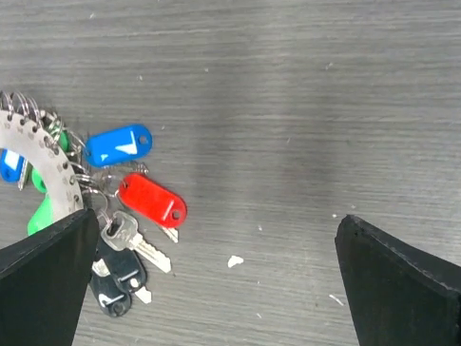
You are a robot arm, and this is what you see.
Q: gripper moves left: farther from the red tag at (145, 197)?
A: no
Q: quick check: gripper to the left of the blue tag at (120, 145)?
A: no
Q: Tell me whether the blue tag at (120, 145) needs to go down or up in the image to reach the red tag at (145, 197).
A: down
